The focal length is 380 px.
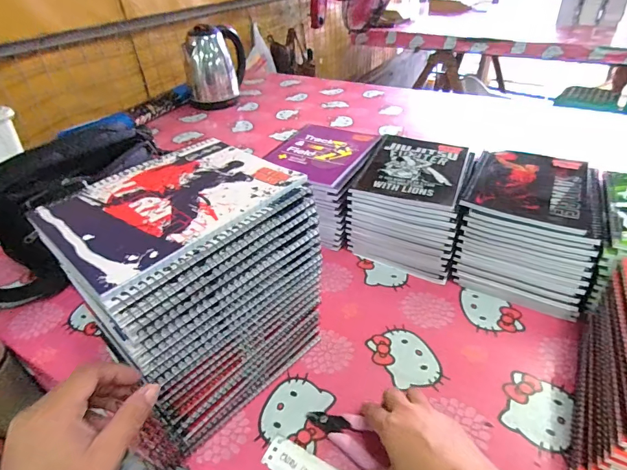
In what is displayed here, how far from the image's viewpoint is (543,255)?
48.9cm

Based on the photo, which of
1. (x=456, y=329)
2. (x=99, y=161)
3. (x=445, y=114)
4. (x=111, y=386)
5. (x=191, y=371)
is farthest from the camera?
(x=445, y=114)

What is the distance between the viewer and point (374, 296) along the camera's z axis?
0.547 metres

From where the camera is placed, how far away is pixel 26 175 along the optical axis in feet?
1.724

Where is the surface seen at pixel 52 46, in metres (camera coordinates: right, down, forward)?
(-0.657, -0.473, 0.967)

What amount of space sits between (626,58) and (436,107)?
1.113 meters

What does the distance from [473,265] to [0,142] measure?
33.05 inches

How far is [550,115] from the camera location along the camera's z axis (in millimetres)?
1160

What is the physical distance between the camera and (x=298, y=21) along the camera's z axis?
177.8cm

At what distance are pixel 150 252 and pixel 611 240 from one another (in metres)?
0.505

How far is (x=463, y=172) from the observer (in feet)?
1.914

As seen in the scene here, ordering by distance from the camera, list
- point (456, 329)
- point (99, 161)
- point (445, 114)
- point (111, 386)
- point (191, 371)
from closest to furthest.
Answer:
point (111, 386) < point (191, 371) < point (456, 329) < point (99, 161) < point (445, 114)

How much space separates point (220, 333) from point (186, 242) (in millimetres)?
95

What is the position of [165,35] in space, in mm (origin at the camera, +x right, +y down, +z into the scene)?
(-476, -643, 1239)

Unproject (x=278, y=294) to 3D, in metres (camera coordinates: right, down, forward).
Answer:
(-0.034, 0.058, 0.380)

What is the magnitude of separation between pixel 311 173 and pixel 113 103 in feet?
2.895

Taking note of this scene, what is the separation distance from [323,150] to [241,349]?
0.397 metres

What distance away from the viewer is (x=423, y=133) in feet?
3.316

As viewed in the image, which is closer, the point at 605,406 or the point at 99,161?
the point at 605,406

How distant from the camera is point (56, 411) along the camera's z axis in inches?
9.41

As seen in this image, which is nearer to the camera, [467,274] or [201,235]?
[201,235]

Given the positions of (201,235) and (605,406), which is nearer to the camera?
(201,235)

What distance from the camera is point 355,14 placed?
1722 millimetres
